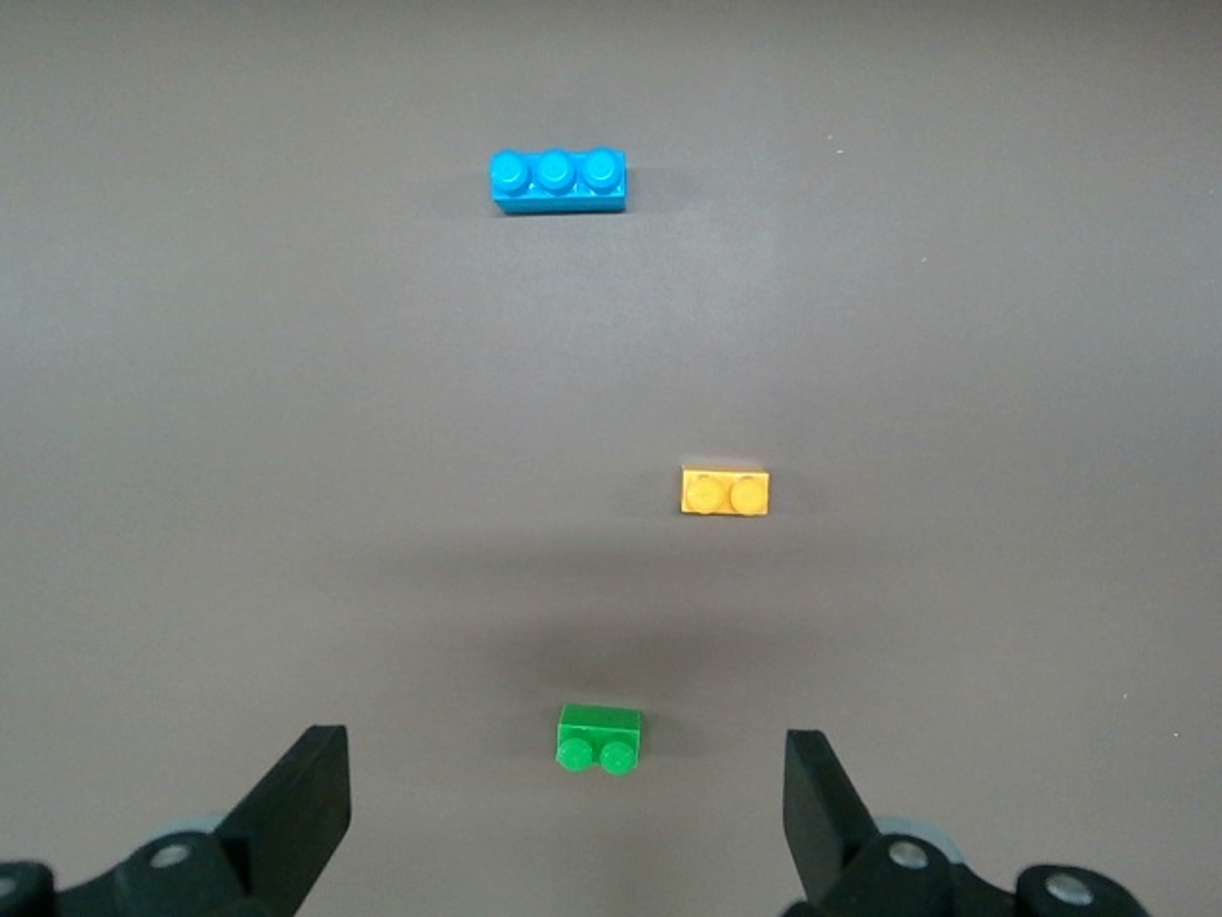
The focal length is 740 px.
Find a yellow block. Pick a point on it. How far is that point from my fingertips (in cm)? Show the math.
Where the fingertips would meet: pixel (570, 746), depth ≈ 16.4 cm
Yellow block: pixel (715, 491), depth ≈ 53.3 cm
Forward = object depth - fingertip depth = 53.3 - 16.4 = 36.9 cm
Right of the fingertips ≈ 8.1 cm
Down from the fingertips ≈ -4.4 cm
Total distance = sqrt(forward^2 + right^2 + down^2) = sqrt(36.9^2 + 8.1^2 + (-4.4)^2) = 38.0 cm
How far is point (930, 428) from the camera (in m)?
0.566
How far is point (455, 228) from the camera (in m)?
0.558
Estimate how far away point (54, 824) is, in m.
0.629
